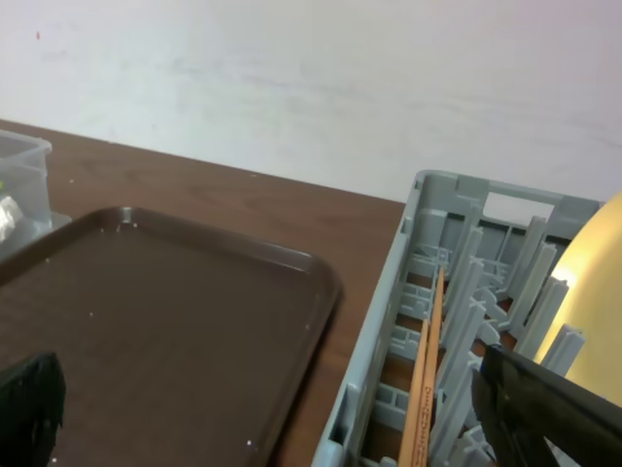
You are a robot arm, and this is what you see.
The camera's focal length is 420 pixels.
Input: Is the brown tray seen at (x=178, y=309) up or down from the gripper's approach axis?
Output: down
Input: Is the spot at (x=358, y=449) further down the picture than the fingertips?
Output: yes
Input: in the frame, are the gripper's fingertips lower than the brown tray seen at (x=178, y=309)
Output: yes
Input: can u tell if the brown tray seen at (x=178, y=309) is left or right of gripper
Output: left
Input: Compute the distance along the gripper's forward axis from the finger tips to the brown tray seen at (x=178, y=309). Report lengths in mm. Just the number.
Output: 236
